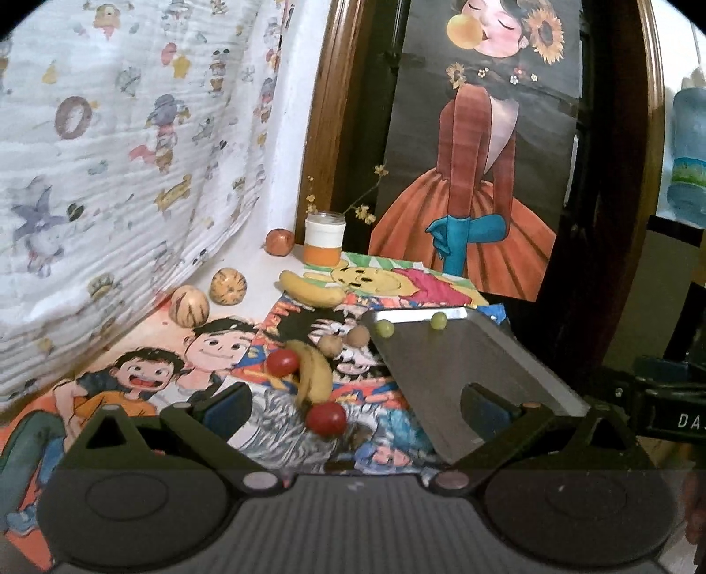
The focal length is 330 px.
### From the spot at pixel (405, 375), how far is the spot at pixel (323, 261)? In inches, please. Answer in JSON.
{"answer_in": 15}

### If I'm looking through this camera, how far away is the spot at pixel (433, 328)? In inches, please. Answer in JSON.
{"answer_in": 18}

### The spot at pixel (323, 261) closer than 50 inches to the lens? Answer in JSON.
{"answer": true}

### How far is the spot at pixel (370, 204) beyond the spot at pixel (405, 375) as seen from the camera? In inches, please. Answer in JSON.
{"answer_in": 23}

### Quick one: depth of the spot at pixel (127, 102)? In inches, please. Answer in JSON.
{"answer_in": 8}

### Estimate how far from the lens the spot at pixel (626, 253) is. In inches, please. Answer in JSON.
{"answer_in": 27}

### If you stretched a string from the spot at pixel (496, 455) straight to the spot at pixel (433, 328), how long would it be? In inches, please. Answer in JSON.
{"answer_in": 16}

